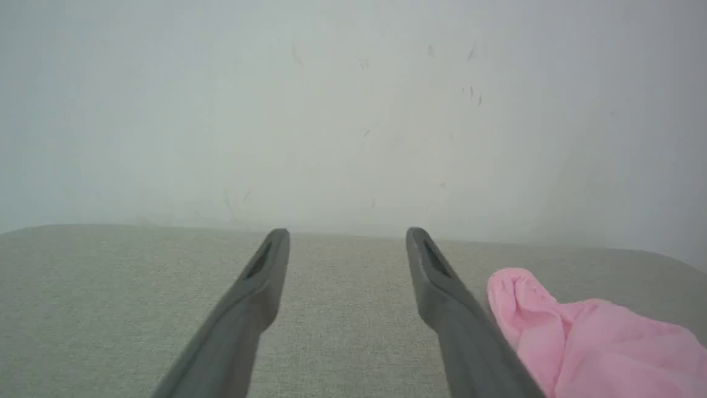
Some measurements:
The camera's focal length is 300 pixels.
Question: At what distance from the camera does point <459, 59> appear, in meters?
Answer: Roughly 0.460 m from the viewpoint.

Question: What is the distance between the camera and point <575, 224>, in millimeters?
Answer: Point <575, 224> sits about 620 mm away.

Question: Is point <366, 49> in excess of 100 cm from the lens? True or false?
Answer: False.

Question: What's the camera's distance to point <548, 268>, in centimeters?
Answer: Maybe 39.6 cm.

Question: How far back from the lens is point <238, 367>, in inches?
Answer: It's 2.5 in away.

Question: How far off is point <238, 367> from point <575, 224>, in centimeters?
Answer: Best guess: 74.3 cm.

